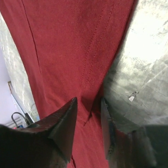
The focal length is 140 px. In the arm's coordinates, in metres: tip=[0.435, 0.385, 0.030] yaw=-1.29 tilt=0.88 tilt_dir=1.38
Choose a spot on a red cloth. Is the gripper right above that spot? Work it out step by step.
Red cloth: pixel (77, 42)
Going straight down, the gripper lands at: (91, 99)
Offset right in the image ≈ -0.022 m
Offset up in the image ≈ 0.057 m
Image right, in the arm's axes = (cos(yaw), sin(yaw)) = (cos(-1.29), sin(-1.29)) = (0.277, -0.961)
Image up, in the arm's axes = (-sin(yaw), cos(yaw)) = (0.961, 0.277)
Move = offset right × image right + offset up × image up = -0.022 × (0.277, -0.961) + 0.057 × (0.961, 0.277) = (0.049, 0.037) m
Target = tip + move = (0.435, 0.385) + (0.049, 0.037) = (0.484, 0.422) m
Length of the move = √(0.049² + 0.037²) = 0.061 m
Lined up (within 0.02 m)? 0.061 ≥ 0.02, so no
